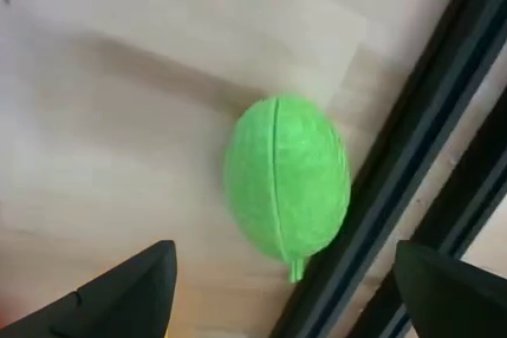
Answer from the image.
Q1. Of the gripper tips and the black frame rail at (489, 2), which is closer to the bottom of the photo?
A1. the gripper tips

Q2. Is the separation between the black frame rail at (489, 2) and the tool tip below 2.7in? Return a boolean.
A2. false

